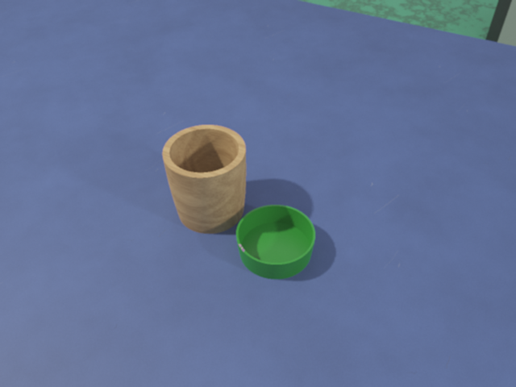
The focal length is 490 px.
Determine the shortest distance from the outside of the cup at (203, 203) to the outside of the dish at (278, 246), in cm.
0.9 cm
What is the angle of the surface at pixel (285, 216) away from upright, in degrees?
5°
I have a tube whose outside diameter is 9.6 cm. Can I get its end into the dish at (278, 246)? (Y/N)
N
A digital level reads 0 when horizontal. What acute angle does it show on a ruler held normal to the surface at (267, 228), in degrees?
90°
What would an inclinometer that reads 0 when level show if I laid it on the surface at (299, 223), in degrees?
84°
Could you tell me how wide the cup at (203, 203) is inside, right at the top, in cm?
4.5 cm
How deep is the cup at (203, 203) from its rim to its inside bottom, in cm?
5.3 cm
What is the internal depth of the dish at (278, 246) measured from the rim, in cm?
1.5 cm
